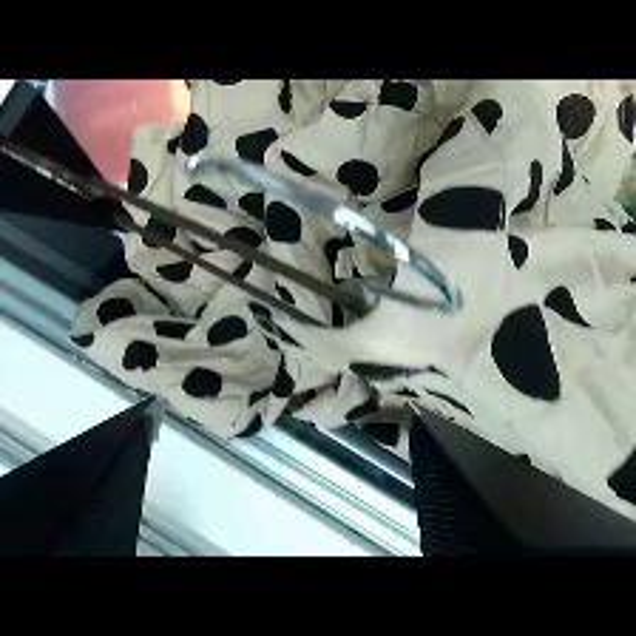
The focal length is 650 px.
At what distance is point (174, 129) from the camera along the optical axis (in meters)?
0.452

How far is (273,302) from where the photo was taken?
394mm

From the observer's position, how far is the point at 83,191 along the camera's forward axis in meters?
0.444

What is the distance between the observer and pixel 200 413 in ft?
1.508

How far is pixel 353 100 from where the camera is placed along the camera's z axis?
353 mm

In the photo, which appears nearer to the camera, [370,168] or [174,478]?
[370,168]

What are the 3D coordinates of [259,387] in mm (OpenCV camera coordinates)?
(-11, 23, 443)

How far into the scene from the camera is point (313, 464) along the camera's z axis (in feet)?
1.576

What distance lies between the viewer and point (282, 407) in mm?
421

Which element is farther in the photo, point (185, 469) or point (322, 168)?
point (185, 469)

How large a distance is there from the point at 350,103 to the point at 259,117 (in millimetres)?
91

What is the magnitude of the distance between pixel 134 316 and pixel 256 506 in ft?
0.559

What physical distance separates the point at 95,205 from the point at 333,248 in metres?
0.184

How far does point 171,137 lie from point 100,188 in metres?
0.061

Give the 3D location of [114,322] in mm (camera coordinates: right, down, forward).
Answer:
(-112, -22, 454)

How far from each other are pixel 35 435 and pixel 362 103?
0.356 m

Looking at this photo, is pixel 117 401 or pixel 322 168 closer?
pixel 322 168

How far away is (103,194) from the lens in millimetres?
447

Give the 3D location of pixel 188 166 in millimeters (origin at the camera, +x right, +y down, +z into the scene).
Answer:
(-58, -125, 433)

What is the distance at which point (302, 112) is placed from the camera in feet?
1.382

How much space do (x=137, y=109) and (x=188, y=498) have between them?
0.289 meters
